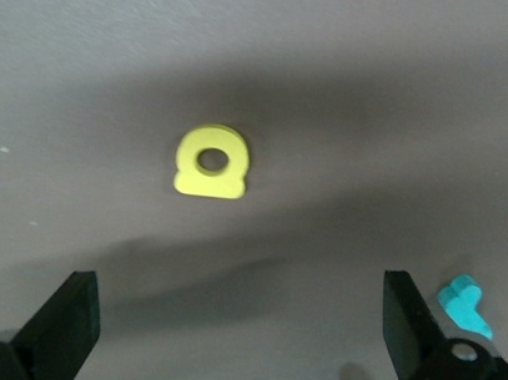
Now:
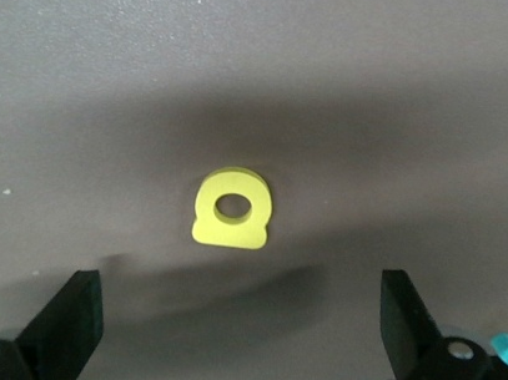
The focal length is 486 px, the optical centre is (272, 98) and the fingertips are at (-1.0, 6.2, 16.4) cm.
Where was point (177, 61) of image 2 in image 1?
[158, 27]
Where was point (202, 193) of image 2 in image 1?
[182, 147]
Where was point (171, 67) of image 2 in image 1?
[153, 33]
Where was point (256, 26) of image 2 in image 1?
out of view
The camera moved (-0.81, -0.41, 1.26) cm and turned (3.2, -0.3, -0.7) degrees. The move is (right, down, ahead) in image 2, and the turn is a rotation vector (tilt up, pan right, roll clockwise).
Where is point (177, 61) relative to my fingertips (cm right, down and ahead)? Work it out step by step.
Same point in image 1: (158, 27)
Lens distortion: small, but the parallax is too slight for a reliable depth
Depth by eye ≈ 15.6 cm
Right of the camera = (x - centre x) · depth / focal length = (177 - 272) · 15.6 / 486 = -3.0 cm
Down from the camera = (y - centre y) · depth / focal length = (61 - 98) · 15.6 / 486 = -1.2 cm
From the fingertips = (right, down, depth) - fingertips = (-3.0, -1.2, 15.6) - (-1.0, 6.2, 16.4) = (-2.0, -7.4, -0.8) cm
Is that point where the fingertips would close? no
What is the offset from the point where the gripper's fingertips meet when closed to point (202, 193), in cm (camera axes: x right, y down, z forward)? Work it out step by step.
Same point in image 1: (182, 147)
Lens distortion: small
With the camera's turn undone = (182, 147) rotated by (-3.2, 0.3, 0.7) degrees = (183, 173)
Disparity in y = 173 - 193 = -20 px
Pixels from centre = 173 - 98 = 75 px
Depth = (focal length · move down - pixels from centre · move ahead) / disparity = (486 · (-0.41) - 75 · 1.26) / (-20) = (-199.26 - 94.5) / (-20) = -293.76 / (-20) = 14.7 cm
Right of the camera = (x - centre x) · depth / focal length = (202 - 272) · 14.7 / 486 = -2.1 cm
Down from the camera = (y - centre y) · depth / focal length = (193 - 98) · 14.7 / 486 = 2.9 cm
From the fingertips = (right, down, depth) - fingertips = (-2.1, 2.9, 14.7) - (-1.0, 6.2, 16.4) = (-1.1, -3.3, -1.7) cm
Is that point where the fingertips would close? no
